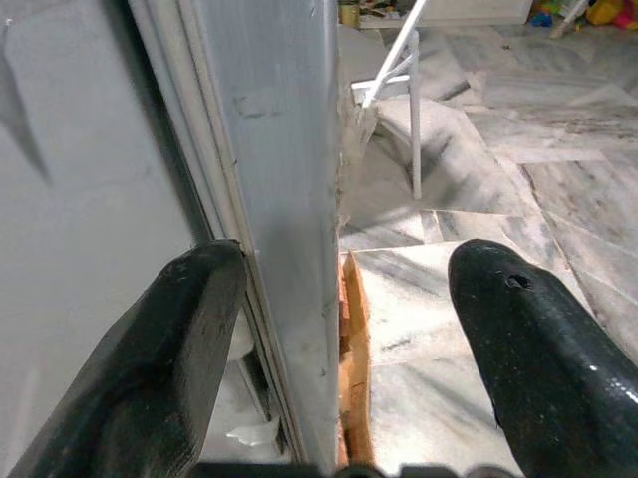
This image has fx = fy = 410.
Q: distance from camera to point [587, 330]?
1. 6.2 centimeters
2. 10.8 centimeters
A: 1
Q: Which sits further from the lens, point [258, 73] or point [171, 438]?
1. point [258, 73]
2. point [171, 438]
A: 1
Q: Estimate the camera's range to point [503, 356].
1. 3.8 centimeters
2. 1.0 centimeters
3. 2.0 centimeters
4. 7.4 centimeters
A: 4
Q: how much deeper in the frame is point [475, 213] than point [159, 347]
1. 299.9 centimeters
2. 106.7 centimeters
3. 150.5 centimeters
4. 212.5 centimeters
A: 2
